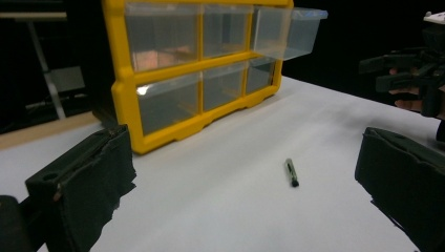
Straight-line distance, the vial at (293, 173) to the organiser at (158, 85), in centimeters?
22.0 centimeters

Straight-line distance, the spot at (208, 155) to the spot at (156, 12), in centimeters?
20.5 centimeters

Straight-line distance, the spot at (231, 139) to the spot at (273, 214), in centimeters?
16.0 centimeters

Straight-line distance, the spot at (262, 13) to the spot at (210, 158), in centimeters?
26.7 centimeters

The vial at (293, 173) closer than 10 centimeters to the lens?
no

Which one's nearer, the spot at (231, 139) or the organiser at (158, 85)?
the organiser at (158, 85)

